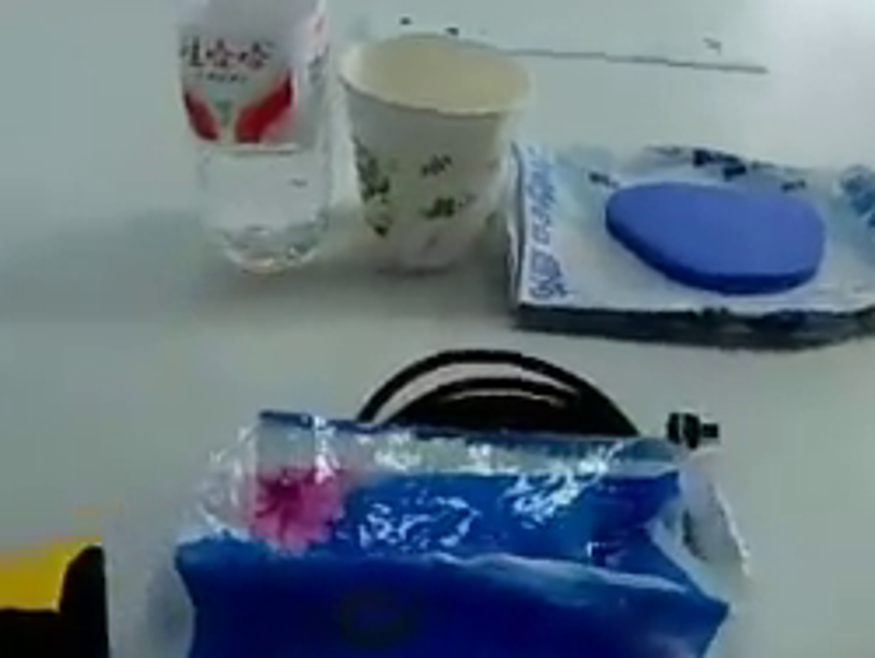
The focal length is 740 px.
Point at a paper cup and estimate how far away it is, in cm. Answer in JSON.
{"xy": [435, 197], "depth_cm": 28.0}
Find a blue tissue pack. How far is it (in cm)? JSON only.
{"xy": [449, 628], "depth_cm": 16.1}
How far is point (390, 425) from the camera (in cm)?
21.3
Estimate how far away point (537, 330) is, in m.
0.29
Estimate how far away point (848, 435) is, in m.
0.26
